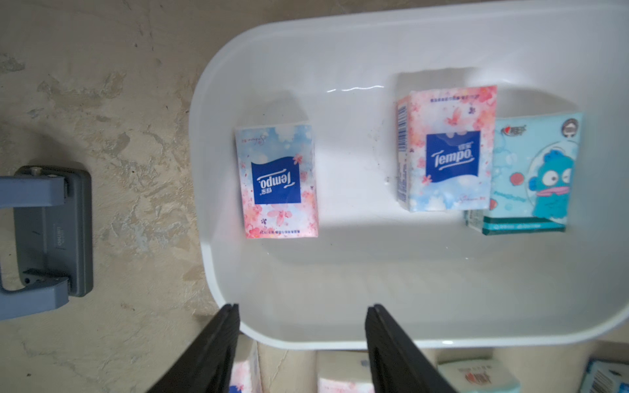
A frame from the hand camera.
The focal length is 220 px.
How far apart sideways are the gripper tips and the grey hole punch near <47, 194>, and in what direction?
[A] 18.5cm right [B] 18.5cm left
[B]
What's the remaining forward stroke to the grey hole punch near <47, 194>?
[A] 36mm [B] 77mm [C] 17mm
[B]
